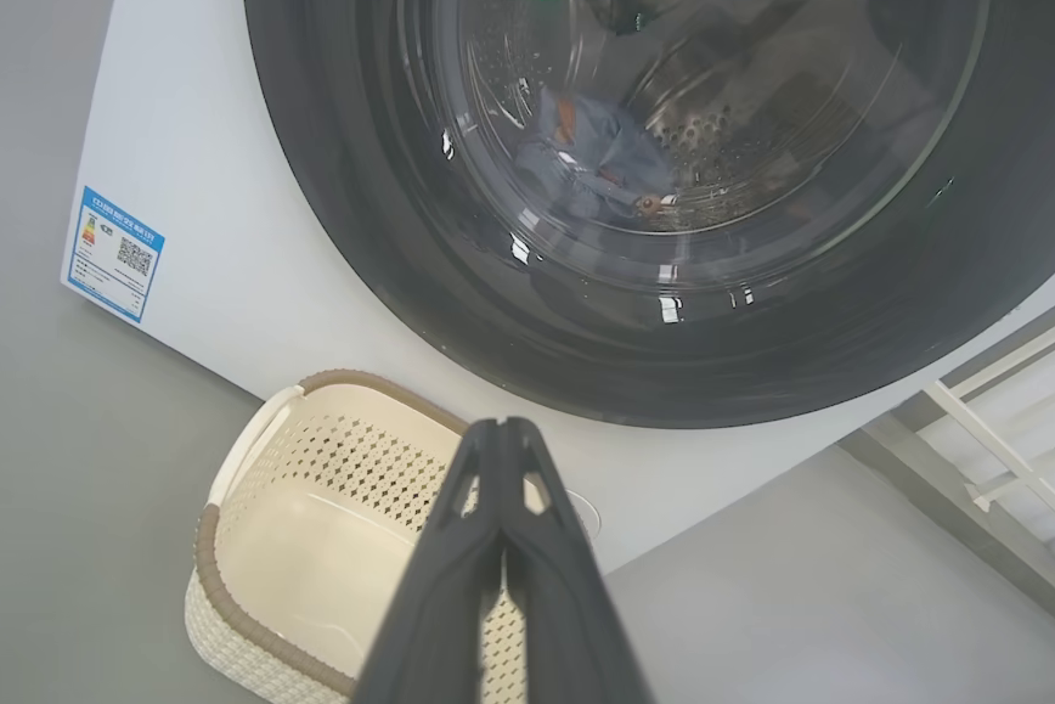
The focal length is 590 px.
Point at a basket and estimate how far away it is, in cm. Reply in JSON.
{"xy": [327, 483], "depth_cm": 56.1}
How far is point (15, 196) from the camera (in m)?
0.549
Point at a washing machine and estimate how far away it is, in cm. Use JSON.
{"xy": [489, 63], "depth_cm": 36.8}
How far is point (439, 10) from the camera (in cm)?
35.4
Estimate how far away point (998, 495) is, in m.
1.536
